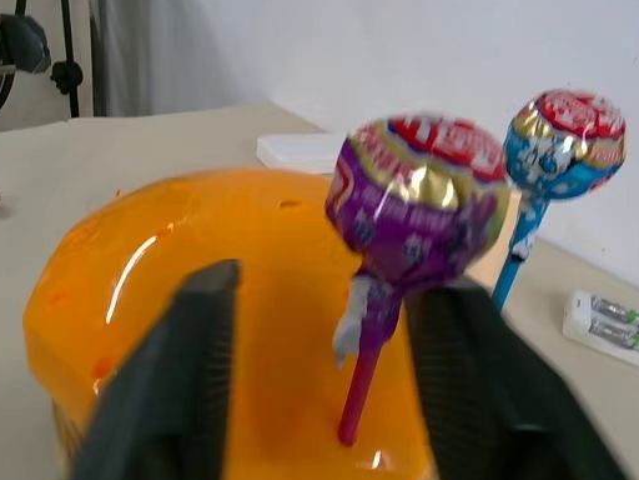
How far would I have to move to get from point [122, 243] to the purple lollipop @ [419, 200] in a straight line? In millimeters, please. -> 108 millimeters.
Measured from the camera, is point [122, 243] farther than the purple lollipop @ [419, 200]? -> Yes.
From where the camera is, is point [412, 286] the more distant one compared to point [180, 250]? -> No.
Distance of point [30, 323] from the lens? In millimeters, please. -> 139 millimeters.
